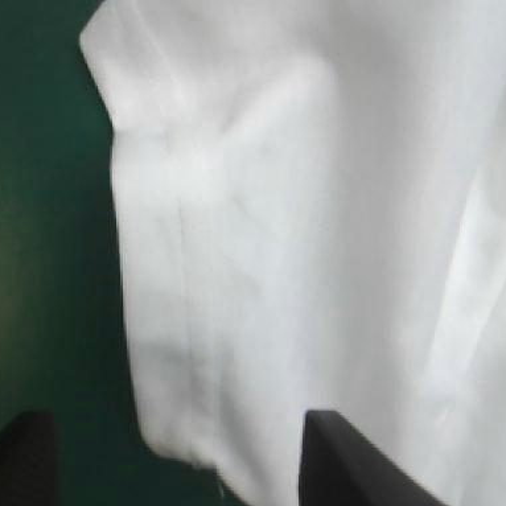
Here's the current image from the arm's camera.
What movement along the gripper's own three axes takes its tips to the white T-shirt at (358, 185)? right 48 mm, up 35 mm, forward 72 mm
